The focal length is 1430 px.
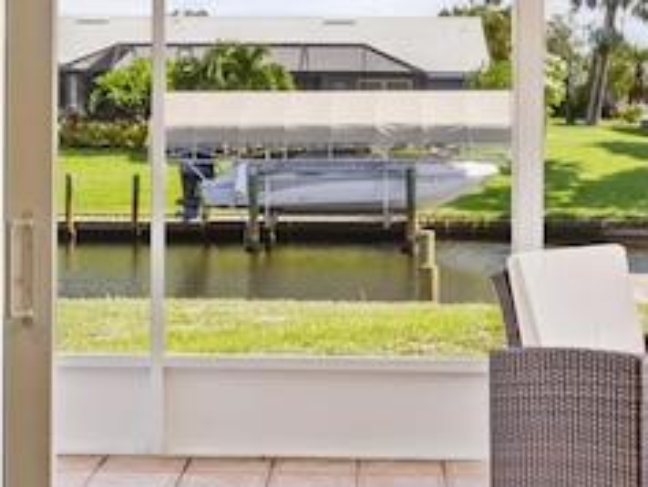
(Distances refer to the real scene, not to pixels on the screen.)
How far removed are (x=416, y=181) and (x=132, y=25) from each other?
1427mm

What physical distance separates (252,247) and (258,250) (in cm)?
3

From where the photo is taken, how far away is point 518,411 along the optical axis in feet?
17.1

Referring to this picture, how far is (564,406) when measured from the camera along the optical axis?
5067 millimetres

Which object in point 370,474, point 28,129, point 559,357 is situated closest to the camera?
point 28,129

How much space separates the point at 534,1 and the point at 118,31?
182cm

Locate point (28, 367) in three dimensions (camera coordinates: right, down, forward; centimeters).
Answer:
(-70, 29, 343)

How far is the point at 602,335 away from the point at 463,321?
30.5 inches

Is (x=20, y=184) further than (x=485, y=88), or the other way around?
(x=485, y=88)

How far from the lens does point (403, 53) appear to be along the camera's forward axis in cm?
624

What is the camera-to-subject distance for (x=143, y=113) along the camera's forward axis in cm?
634

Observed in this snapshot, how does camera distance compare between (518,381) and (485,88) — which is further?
(485,88)

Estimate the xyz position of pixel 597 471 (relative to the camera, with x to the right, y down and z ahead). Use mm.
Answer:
(947, 785, 5021)

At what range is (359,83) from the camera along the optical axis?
6.29 m

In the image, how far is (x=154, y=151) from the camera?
20.5 feet

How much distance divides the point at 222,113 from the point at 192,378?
1.16 meters

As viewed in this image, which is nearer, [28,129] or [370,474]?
[28,129]

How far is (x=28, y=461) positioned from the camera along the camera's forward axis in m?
3.44

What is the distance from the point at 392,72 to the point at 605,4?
973mm

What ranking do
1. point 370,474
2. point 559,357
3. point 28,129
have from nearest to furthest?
point 28,129, point 559,357, point 370,474

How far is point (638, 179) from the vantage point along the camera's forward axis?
20.5ft

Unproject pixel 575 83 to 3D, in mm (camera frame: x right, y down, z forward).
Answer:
(1092, -694, 6159)

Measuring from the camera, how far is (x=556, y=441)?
5.12m
